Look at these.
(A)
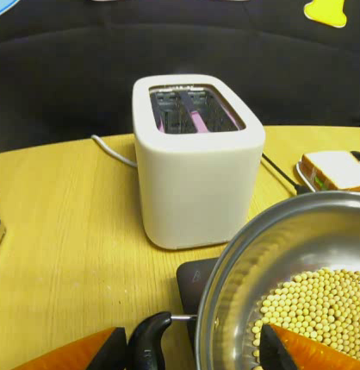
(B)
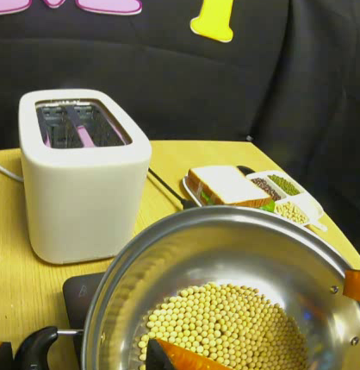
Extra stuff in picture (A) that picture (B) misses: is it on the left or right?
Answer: Left
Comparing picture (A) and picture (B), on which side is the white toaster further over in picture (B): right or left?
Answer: Left
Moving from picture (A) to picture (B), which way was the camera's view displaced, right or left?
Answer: Right
